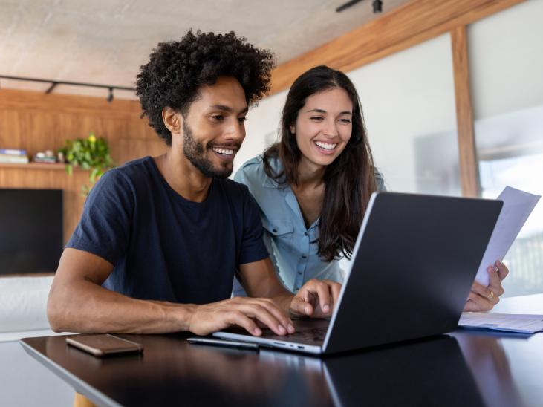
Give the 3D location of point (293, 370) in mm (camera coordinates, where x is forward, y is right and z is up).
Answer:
(734, 27, -206)

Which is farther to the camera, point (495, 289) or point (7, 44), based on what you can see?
point (7, 44)

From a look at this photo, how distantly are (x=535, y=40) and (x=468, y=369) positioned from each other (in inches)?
131

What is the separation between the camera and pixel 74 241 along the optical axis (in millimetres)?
1278

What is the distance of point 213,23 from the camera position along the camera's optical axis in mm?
4759

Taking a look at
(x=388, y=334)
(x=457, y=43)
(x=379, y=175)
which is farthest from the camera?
(x=457, y=43)

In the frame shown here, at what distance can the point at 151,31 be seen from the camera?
4939 millimetres

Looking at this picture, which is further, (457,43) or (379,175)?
(457,43)

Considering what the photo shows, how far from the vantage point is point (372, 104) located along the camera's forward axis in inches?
190

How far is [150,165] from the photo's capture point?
1.53m

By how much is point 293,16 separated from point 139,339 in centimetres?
407

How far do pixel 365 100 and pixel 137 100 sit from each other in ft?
12.0

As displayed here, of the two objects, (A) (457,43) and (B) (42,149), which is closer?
(A) (457,43)

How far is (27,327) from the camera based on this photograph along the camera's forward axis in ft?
6.86

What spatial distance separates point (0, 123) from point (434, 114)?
16.5 ft

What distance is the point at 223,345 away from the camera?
93 centimetres

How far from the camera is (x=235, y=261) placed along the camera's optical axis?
1.60m

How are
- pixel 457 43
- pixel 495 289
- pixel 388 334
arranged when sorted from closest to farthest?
1. pixel 388 334
2. pixel 495 289
3. pixel 457 43

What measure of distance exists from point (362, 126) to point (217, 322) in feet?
4.24

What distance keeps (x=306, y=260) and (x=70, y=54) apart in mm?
4317

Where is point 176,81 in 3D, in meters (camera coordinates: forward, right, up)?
(1.62, -0.26, 0.33)

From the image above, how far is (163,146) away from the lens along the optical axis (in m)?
7.90

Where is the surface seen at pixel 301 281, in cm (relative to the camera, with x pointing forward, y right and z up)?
(207, 11, -27)
